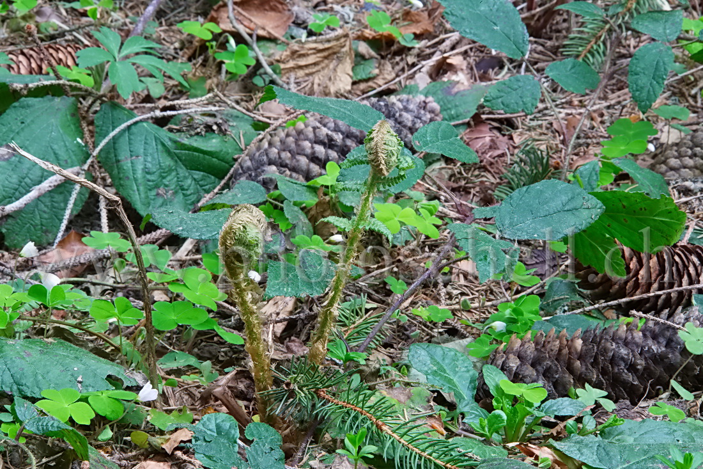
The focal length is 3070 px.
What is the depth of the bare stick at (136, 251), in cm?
179.0
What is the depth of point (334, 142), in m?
2.03
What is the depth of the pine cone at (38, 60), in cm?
208.5
